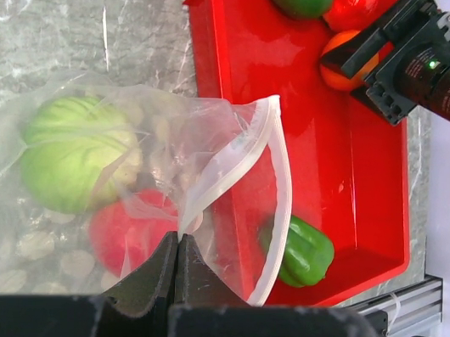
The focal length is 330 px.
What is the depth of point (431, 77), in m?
0.309
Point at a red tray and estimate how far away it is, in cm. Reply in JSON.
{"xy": [253, 53], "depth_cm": 40.5}
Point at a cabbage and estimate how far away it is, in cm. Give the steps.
Location: (75, 136)
Endpoints: (66, 97), (91, 209)
Apparent size = √((91 - 66)² + (209 - 97)²) = 115 px
True size ≈ 9.3 cm
Distance from the camera = focal length × true size / apparent size = 330 × 9.3 / 115 = 26.7 cm
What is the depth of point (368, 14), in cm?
41.7
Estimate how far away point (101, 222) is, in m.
0.275
